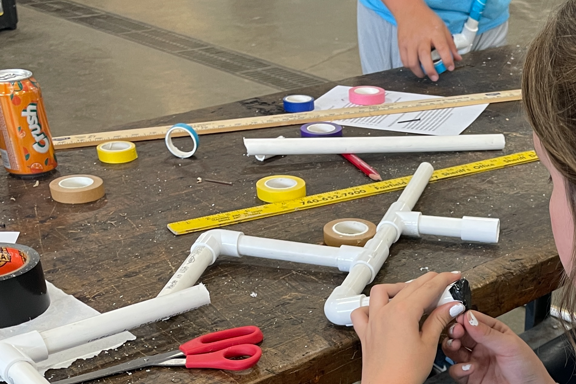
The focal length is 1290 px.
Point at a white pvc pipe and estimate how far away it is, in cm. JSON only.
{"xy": [374, 145], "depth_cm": 160.6}
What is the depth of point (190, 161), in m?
1.58
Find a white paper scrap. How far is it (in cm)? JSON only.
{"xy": [405, 119], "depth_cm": 174.2}
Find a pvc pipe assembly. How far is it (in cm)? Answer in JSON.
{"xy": [337, 254], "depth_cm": 135.1}
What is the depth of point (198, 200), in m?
1.49
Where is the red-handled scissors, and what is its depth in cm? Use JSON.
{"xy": [194, 354], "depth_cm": 121.6}
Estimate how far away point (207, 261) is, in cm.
133.6
